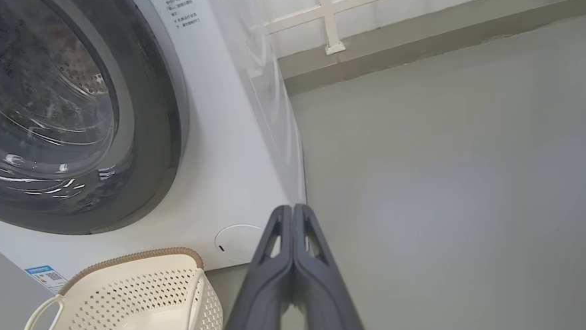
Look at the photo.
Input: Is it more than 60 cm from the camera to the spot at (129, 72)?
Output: no
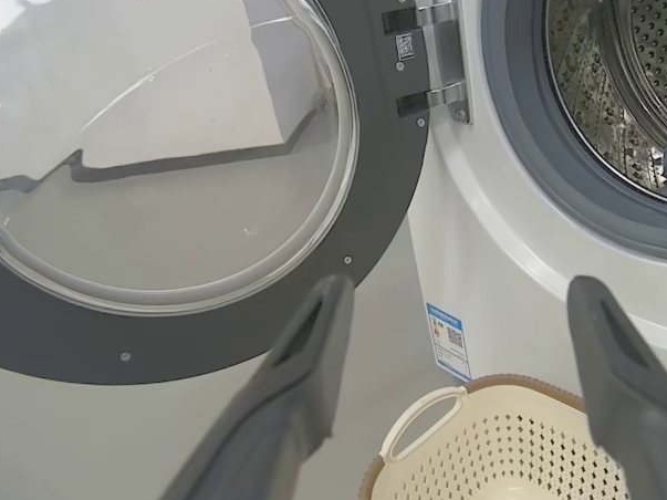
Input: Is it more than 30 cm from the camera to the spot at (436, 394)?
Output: yes
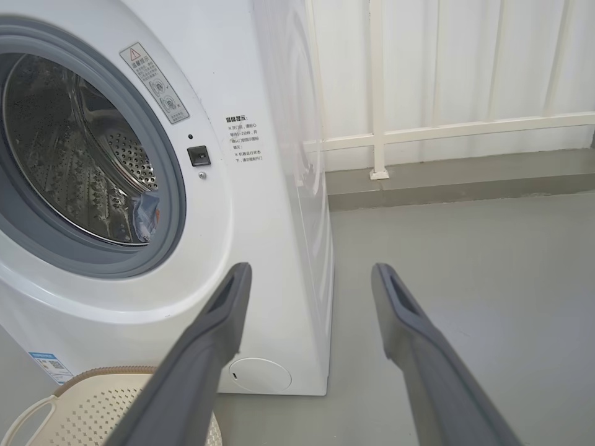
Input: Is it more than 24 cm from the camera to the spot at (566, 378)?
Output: yes
